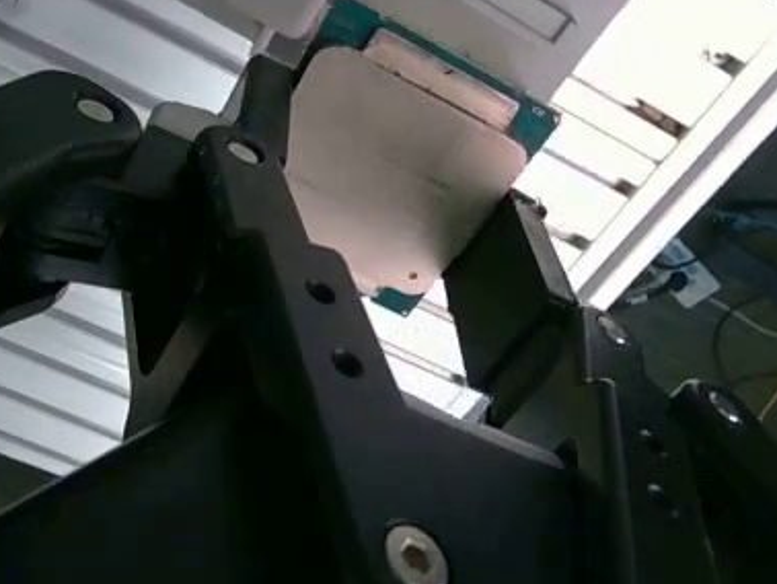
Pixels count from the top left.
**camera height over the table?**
0.371 metres

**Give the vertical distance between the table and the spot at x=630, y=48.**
0.000 metres

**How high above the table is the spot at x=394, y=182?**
0.243 metres

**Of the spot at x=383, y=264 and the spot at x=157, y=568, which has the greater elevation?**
the spot at x=157, y=568

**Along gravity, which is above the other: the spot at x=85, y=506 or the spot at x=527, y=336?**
the spot at x=85, y=506

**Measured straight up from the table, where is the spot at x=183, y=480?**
0.325 metres

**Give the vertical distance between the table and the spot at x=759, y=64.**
0.000 metres

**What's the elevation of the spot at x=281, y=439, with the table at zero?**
0.320 metres

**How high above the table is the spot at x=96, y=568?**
0.335 metres

